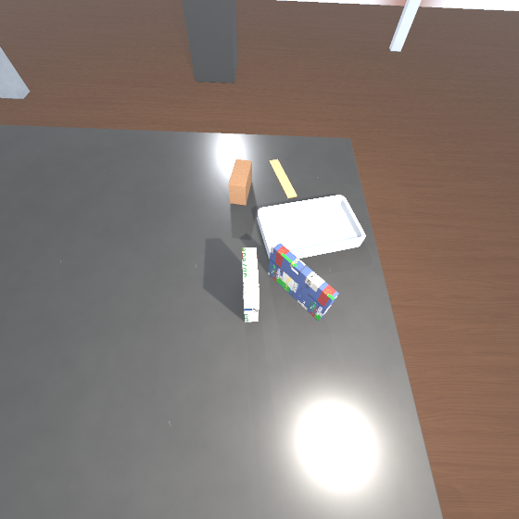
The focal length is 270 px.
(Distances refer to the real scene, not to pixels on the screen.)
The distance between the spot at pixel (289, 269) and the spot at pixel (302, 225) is 17 centimeters.
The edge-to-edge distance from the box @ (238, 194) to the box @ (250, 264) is 19 centimeters.
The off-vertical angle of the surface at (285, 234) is 90°.
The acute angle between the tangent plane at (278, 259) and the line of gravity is 1°.
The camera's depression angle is 59°.
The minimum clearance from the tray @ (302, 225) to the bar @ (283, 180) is 4 centimeters.
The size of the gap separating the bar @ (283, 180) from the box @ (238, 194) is 6 centimeters.
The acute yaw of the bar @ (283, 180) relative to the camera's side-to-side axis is 72°.
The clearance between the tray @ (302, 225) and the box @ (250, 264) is 5 centimeters.
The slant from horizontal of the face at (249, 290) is 0°.
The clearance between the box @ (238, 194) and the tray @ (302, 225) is 4 centimeters.
